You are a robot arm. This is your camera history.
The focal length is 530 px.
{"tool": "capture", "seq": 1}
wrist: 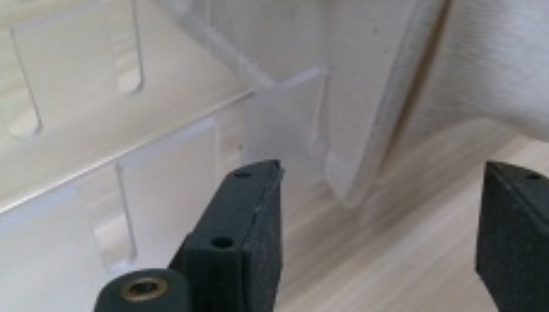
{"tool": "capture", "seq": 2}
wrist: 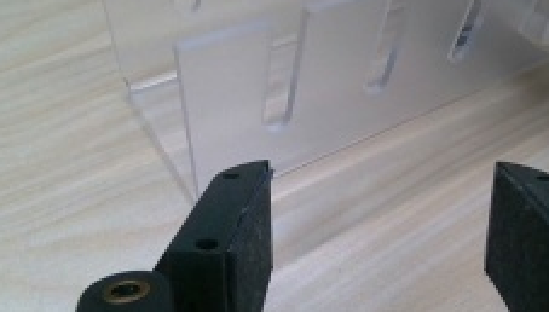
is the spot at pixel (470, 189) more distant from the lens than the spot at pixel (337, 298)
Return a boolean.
True
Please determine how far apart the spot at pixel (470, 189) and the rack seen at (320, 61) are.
The distance is about 8.0 cm.
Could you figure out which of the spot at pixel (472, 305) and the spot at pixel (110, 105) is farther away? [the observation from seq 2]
the spot at pixel (110, 105)
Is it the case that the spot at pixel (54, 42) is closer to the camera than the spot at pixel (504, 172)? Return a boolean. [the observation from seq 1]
False
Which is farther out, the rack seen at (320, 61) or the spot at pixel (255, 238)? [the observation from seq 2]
My answer is the rack seen at (320, 61).
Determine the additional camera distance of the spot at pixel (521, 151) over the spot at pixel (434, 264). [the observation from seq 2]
The spot at pixel (521, 151) is 3.5 cm farther back.
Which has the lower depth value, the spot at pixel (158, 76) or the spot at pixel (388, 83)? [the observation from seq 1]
Should be the spot at pixel (388, 83).
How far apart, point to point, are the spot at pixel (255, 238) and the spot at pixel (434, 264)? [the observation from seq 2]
Best guess: 9.6 cm.
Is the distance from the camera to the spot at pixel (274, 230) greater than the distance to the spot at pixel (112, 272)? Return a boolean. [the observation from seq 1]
False
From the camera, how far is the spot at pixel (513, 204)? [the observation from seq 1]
9.3 cm, roughly.
